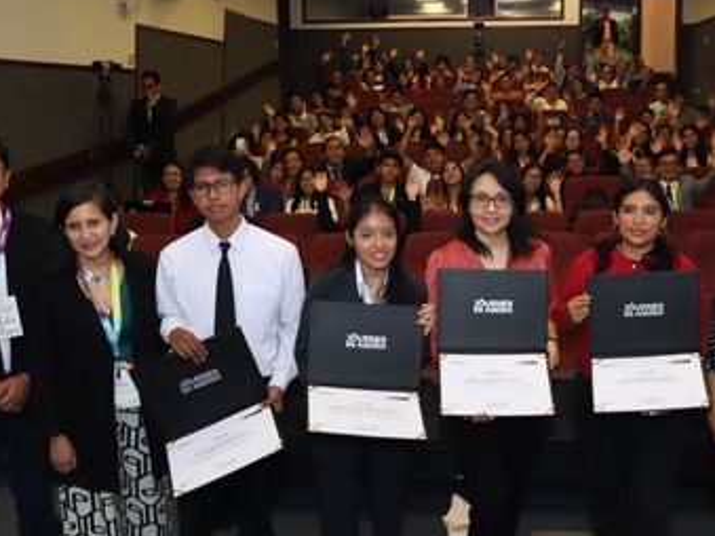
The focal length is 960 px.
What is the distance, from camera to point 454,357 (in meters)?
2.65

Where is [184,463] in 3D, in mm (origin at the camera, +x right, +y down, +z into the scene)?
(-463, 529, 2661)

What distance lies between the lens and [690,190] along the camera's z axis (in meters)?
7.30

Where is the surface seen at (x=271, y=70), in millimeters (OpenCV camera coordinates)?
(-1417, -3298, 16522)

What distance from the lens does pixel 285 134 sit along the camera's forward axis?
11.6 meters

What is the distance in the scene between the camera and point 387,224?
271cm

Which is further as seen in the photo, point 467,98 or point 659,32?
point 659,32

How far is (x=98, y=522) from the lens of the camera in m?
2.92

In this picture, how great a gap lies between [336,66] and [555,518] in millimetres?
14675

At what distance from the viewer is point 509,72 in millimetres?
16305

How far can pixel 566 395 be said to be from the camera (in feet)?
12.8

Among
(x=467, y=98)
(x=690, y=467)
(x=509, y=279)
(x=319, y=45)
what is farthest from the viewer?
(x=319, y=45)

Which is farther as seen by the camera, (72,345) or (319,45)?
(319,45)

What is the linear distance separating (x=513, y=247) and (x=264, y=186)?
483 cm

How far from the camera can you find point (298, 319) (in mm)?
2894

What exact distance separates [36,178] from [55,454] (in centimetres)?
571

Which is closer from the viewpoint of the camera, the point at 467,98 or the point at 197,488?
the point at 197,488

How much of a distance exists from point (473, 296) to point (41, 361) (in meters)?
1.22

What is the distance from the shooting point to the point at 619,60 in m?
16.7

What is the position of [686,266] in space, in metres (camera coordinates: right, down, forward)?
(0.97, 0.00, 2.75)

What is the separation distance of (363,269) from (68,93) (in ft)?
21.7

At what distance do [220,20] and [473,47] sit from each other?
20.3 ft

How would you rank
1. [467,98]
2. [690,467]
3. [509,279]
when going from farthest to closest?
[467,98] → [690,467] → [509,279]
